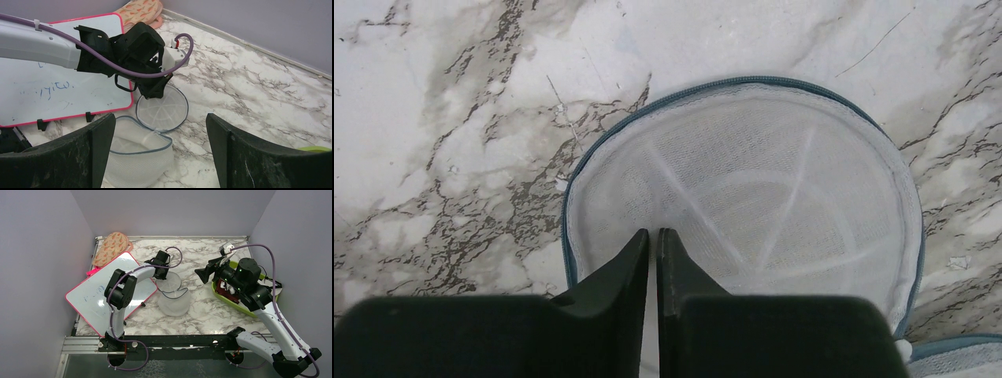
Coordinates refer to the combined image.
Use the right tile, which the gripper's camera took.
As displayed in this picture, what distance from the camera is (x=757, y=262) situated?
0.518ft

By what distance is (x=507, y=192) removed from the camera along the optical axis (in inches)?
5.72

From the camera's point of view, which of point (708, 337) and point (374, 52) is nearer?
point (708, 337)

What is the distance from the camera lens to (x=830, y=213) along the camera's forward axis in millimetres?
153

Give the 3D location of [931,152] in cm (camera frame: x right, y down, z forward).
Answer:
(11.5, -1.8, 14.9)

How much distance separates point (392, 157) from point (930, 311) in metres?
0.26

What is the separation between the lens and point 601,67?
0.13m

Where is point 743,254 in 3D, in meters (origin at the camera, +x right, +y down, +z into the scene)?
(0.033, 0.028, 0.157)

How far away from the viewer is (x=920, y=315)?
175mm

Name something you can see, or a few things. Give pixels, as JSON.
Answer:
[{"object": "round mesh lid", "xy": [743, 181]}]

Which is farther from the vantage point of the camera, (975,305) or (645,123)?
(975,305)

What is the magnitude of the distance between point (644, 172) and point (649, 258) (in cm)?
4.8

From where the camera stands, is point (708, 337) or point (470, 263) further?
point (470, 263)

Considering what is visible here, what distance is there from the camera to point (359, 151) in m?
0.14

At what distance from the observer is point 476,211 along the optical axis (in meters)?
0.15

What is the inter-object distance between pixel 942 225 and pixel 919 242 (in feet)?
0.05

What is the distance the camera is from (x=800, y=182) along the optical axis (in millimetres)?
148

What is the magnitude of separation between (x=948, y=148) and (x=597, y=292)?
162 millimetres
